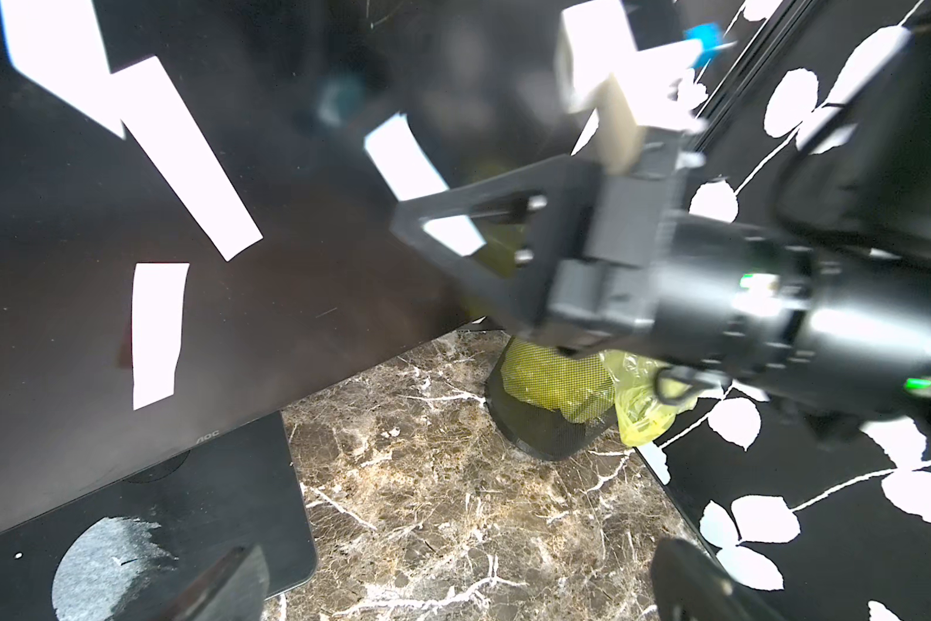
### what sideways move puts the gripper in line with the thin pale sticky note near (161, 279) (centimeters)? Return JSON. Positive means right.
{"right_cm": -12.8}

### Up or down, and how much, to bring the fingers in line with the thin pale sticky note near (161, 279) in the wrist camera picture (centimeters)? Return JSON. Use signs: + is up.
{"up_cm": 3.2}

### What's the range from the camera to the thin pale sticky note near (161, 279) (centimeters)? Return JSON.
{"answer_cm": 17.4}

